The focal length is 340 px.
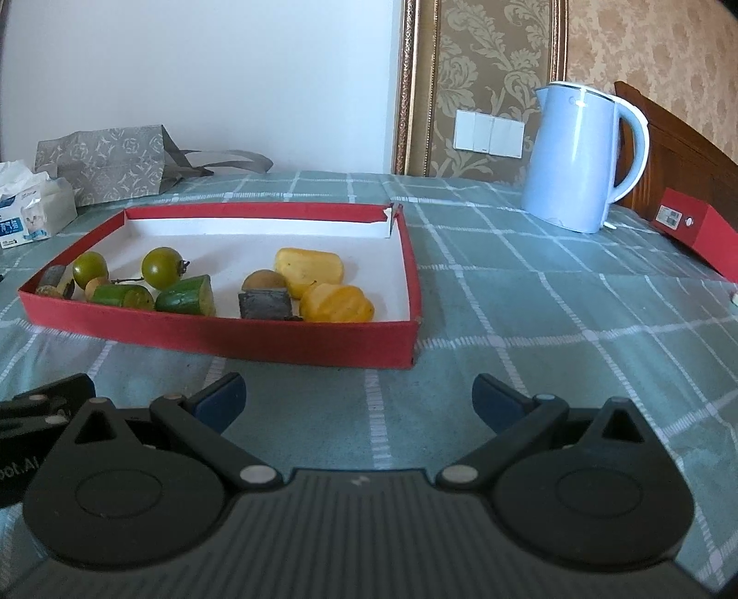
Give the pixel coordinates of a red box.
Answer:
(696, 230)

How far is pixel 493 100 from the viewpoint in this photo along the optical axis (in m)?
0.64

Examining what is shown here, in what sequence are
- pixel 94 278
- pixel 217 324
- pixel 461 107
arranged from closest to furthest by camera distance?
pixel 217 324 → pixel 94 278 → pixel 461 107

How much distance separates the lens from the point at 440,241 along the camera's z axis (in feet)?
1.21

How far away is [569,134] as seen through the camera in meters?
0.42

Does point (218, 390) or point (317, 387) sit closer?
point (218, 390)

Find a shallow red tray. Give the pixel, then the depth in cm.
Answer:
(222, 336), 18.5 cm

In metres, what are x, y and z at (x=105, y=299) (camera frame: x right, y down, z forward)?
(-0.170, 0.005, 0.186)

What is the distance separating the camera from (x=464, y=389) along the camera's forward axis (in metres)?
0.19

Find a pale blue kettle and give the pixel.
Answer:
(578, 164)

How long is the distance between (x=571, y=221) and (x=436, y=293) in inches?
13.54

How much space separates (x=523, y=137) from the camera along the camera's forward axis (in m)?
0.69

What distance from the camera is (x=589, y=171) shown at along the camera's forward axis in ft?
1.39

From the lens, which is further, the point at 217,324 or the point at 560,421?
the point at 217,324

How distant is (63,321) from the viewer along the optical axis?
0.618ft

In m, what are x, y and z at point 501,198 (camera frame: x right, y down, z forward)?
(0.253, -0.166, 0.557)

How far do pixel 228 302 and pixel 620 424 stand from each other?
24.6 centimetres

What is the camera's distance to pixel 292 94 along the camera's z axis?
2.255 ft

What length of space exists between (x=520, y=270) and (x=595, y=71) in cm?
82.5

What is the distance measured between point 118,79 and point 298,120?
0.51 metres
